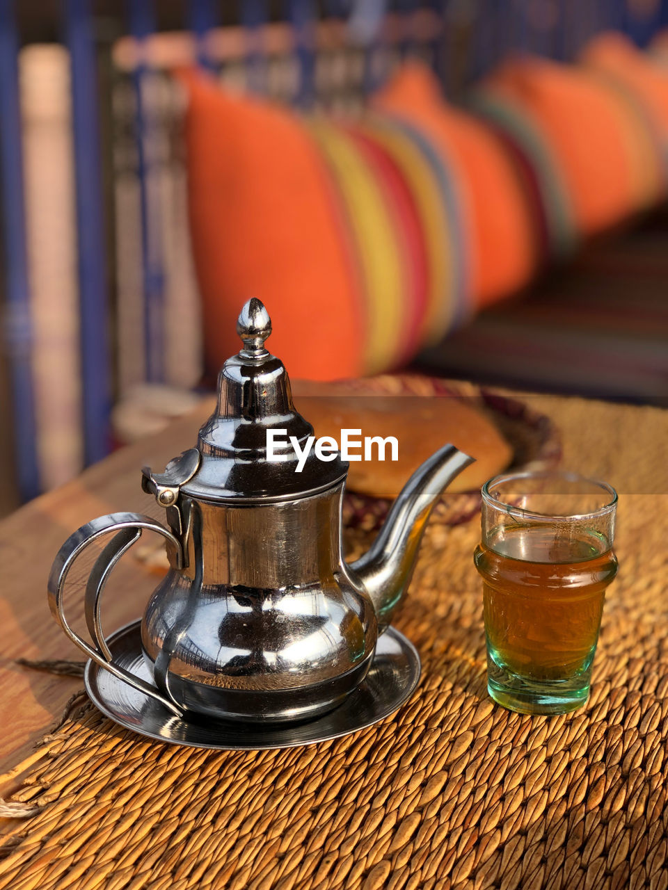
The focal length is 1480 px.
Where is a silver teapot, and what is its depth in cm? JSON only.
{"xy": [255, 559], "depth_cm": 56.2}
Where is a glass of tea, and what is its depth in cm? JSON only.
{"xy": [544, 585], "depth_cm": 59.0}
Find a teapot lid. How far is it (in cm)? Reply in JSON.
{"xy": [250, 430], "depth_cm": 56.0}
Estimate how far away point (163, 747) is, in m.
0.581
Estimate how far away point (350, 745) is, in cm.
58.7
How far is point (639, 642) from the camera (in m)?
0.661
